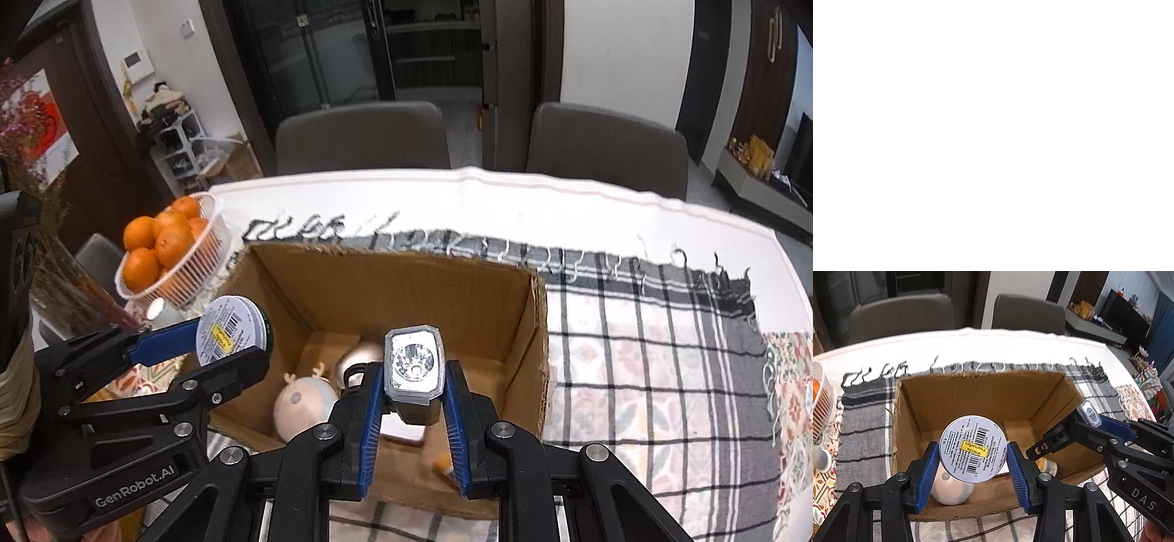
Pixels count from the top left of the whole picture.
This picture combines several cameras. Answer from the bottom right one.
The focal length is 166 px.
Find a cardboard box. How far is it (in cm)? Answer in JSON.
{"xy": [975, 393], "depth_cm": 21.8}
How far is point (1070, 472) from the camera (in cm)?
21.3
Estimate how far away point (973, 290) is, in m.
1.22
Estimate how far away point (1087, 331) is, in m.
2.01
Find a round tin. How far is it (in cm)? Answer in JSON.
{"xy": [972, 448], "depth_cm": 11.0}
